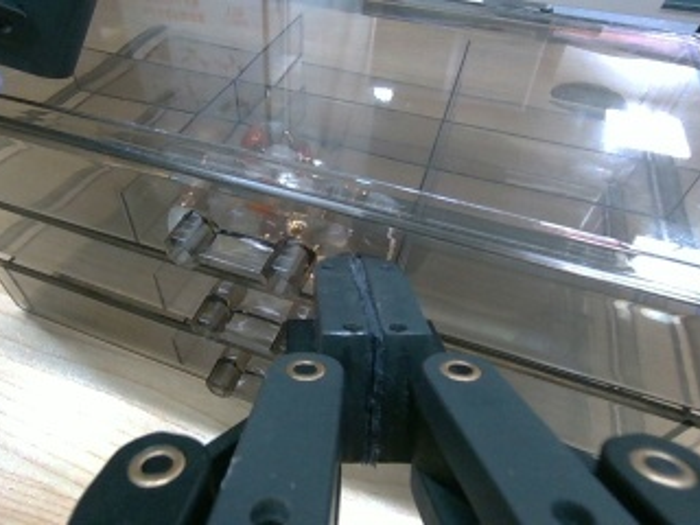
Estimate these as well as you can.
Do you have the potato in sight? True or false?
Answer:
False
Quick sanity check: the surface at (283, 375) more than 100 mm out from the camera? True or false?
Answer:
False
